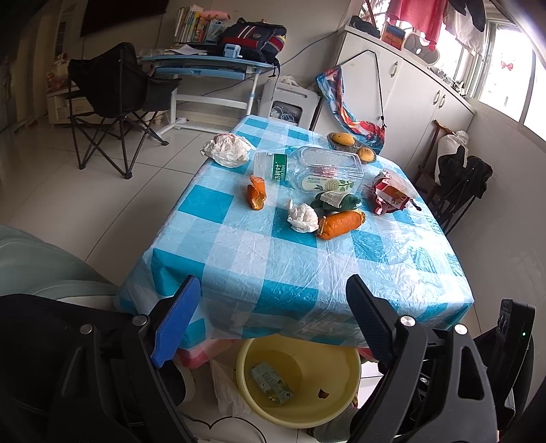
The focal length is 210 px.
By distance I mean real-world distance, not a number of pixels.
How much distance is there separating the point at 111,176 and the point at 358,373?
4.012 ft

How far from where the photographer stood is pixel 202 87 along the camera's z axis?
1.29m

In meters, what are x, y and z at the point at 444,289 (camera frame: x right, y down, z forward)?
(0.259, 0.103, 0.223)

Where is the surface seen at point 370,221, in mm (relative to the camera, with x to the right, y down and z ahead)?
(156, 0, 305)

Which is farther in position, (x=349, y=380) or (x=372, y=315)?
(x=349, y=380)

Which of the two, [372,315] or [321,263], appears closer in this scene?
[372,315]

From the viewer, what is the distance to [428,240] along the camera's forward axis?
307 mm

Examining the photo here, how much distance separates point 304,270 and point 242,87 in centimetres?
148.4

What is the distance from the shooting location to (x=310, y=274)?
0.20 m

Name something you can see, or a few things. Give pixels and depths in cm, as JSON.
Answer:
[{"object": "checked tablecloth", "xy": [273, 266], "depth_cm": 20.1}]

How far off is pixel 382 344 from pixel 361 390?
626 mm

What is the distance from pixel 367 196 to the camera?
0.36m

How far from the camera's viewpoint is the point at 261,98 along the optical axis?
3.869ft

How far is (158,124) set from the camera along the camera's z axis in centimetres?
134.3

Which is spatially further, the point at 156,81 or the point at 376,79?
the point at 376,79

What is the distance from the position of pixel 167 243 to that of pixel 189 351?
0.20 metres

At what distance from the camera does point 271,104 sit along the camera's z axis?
119.7cm

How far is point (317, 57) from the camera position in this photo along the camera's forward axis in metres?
1.11
